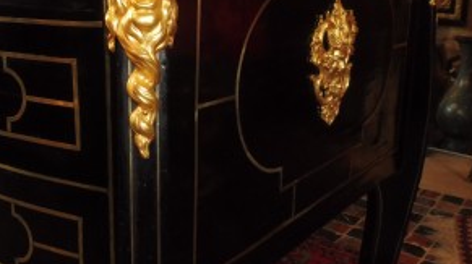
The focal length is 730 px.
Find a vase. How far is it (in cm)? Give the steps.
Location: (463, 101)
Edges: (456, 151), (471, 38)
Size in the image = √((471 − 456)² + (151 − 38)²) = 114 px
True size ≈ 37.5 cm
Distance = focal length × true size / size in the image = 730 × 37.5 / 114 = 240.1 cm
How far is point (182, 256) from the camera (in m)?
0.643
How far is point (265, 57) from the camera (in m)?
0.702
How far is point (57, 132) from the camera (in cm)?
63.2
